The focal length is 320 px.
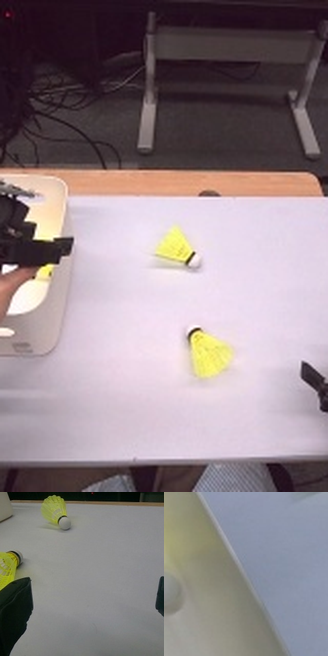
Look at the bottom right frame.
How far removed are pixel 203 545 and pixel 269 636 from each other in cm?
6.5

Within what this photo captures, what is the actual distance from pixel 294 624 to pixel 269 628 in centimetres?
15.9

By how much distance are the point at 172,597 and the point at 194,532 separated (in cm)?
10.4

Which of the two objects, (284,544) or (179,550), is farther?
(284,544)

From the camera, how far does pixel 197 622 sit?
25.5cm

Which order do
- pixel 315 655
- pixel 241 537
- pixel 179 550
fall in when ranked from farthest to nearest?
pixel 241 537, pixel 315 655, pixel 179 550

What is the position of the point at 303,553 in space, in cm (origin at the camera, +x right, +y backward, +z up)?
(5.3, -30.1, 2.0)

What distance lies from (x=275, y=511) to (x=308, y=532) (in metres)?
0.037

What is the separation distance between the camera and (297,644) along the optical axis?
271 mm

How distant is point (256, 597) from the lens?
122 mm

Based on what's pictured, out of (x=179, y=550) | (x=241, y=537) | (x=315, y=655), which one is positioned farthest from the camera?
(x=241, y=537)

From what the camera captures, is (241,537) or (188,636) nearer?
(188,636)

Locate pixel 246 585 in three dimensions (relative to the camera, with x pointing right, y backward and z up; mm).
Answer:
(0, -127, -4)

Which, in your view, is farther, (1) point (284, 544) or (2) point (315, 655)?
(1) point (284, 544)

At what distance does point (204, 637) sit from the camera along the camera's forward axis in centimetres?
25.2

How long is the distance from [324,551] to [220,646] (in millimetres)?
132

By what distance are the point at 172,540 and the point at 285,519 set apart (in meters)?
0.117

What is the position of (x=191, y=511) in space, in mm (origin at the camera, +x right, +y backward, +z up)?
(-27, -156, 31)

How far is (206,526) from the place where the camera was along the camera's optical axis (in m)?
0.143

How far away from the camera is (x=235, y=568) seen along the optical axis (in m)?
0.129

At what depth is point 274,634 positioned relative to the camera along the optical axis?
0.120 m

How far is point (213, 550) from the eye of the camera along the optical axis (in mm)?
149

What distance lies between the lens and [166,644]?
9.86 inches
